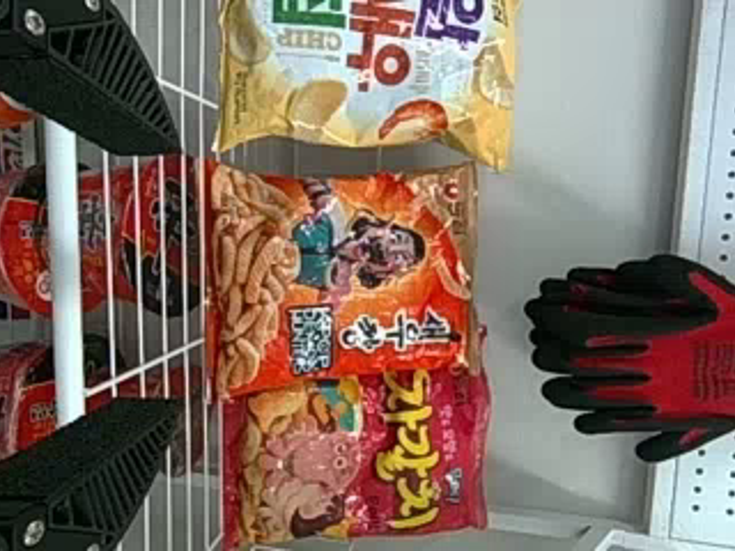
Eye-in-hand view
Measured from the camera, the spot at <561, 115> is 42.6 cm away.
The orange snack bag @ <345, 283> appears at a camera distance of 36.0 cm.
The camera depth at the spot at <267, 274> is 34.3 cm.
The camera is separated from the spot at <256, 49> by 33.6 cm.
